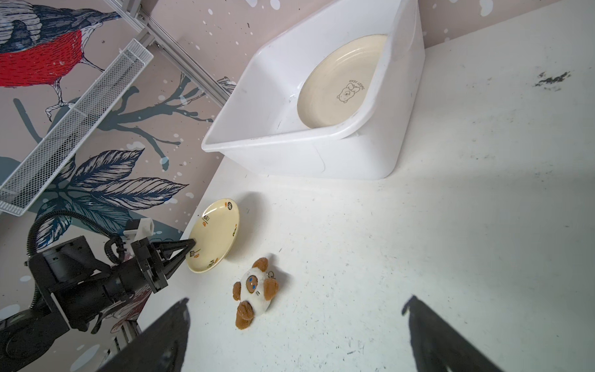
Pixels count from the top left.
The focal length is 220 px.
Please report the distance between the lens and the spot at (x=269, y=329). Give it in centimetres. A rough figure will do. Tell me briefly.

Measured from the camera, the spot at (x=269, y=329) is 34 centimeters away.

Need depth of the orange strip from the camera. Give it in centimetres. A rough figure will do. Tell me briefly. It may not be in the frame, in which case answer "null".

null

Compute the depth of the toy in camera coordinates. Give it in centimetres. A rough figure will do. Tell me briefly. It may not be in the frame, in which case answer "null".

The estimated depth of the toy from the camera is 35 centimeters.

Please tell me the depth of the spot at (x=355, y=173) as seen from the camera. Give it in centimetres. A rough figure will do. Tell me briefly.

In camera coordinates, the spot at (x=355, y=173) has a depth of 34 centimeters.

